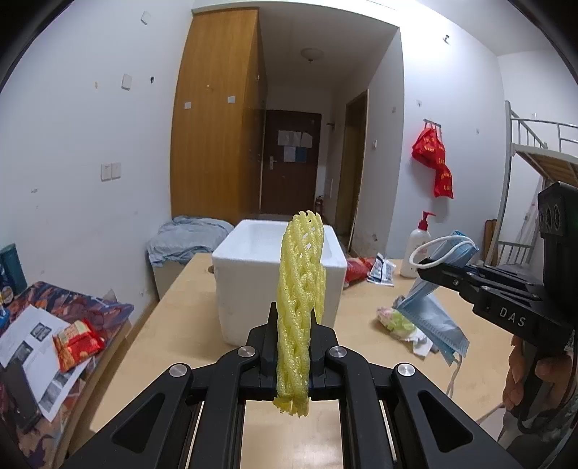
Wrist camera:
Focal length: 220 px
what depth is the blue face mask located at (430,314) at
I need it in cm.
17.8
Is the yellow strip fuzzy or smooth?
fuzzy
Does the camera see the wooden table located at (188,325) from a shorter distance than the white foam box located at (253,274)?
No.
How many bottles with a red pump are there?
one
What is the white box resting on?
the wooden table
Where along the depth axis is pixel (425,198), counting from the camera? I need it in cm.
164.2
